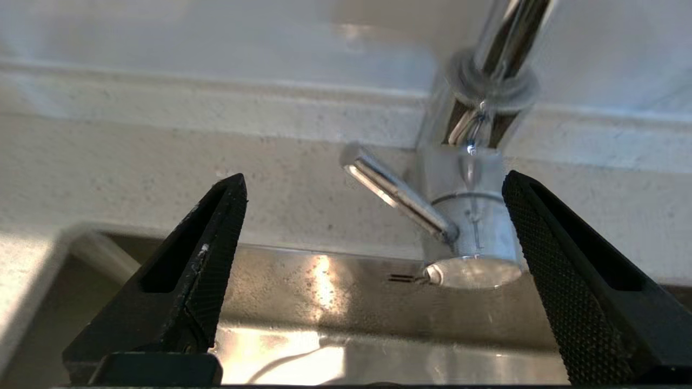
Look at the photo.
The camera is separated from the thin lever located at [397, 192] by 142 mm.
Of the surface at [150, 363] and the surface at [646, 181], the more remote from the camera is the surface at [646, 181].
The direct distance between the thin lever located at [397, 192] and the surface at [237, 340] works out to 328 mm.
